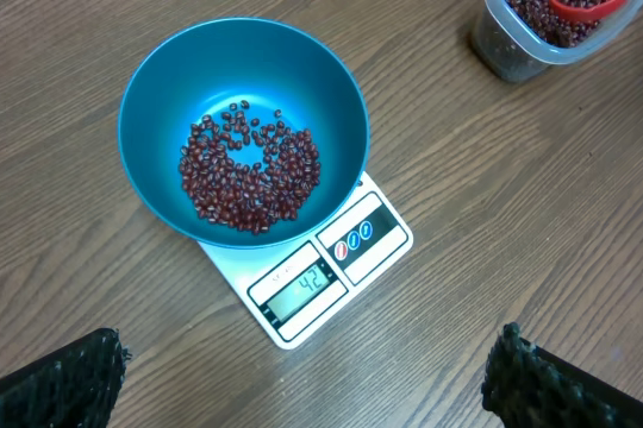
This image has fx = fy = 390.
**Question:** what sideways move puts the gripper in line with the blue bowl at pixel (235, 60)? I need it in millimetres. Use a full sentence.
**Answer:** The lateral move that lines the hand up with the blue bowl at pixel (235, 60) is 61 millimetres left.

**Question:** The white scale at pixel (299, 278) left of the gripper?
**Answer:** yes

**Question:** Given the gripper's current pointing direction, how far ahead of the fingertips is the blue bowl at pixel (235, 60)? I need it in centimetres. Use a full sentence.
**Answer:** The remaining forward travel before the fingers are even with the blue bowl at pixel (235, 60) is 25.7 centimetres.

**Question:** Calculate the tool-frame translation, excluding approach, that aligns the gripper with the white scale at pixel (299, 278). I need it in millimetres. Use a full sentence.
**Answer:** To center the white scale at pixel (299, 278) on the tool axis, the gripper moves 11 millimetres left and 117 millimetres down.

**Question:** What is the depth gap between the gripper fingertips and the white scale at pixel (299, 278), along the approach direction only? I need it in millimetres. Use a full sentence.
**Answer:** Along the gripper's pointing direction, the white scale at pixel (299, 278) lies ahead of the fingertips by 196 millimetres.

